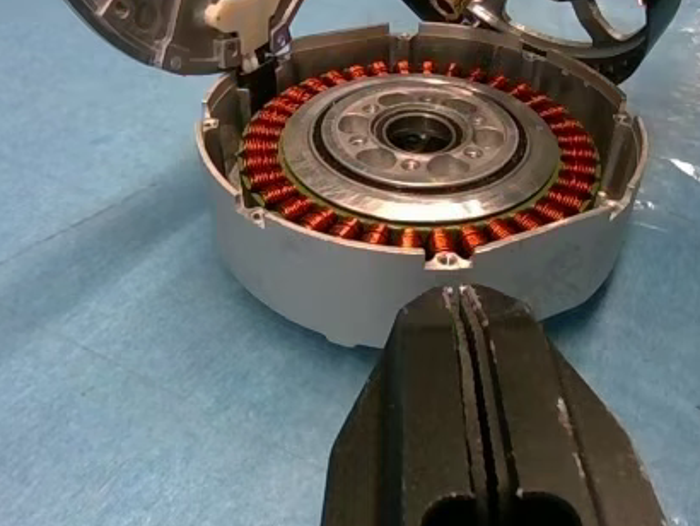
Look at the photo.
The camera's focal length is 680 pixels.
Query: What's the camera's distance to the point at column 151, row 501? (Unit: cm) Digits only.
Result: 11.3
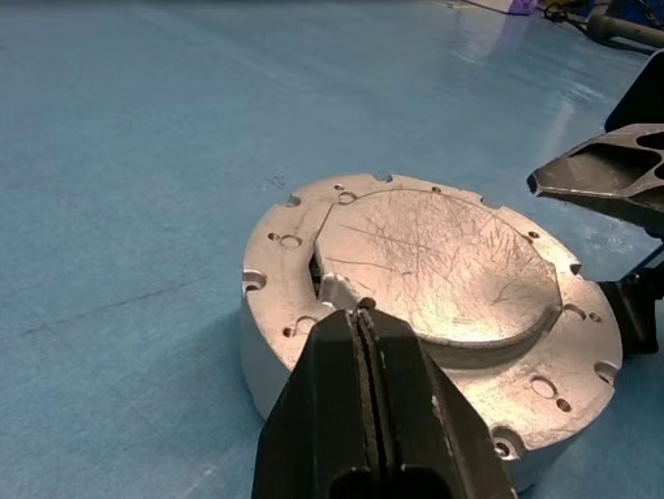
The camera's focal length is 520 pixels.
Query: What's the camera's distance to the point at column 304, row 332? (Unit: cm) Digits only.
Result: 11.2
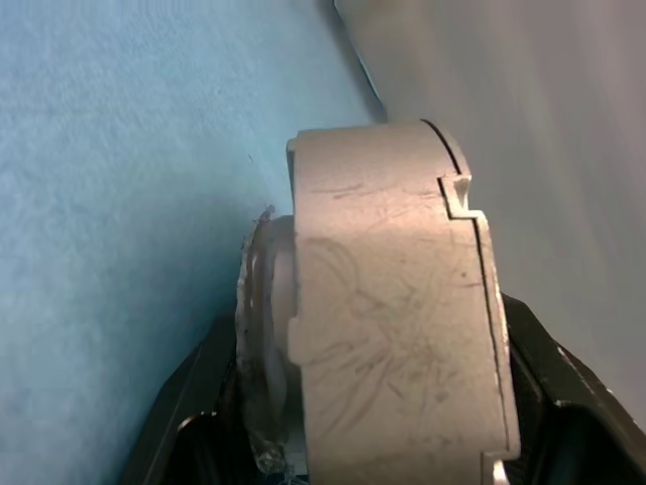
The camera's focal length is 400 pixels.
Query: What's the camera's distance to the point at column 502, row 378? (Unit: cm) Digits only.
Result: 6.0
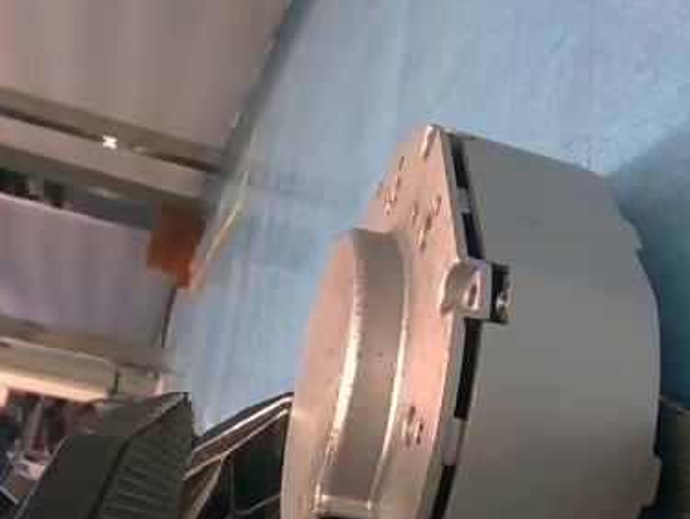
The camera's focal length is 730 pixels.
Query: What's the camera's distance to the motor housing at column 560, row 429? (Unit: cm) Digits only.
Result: 8.7
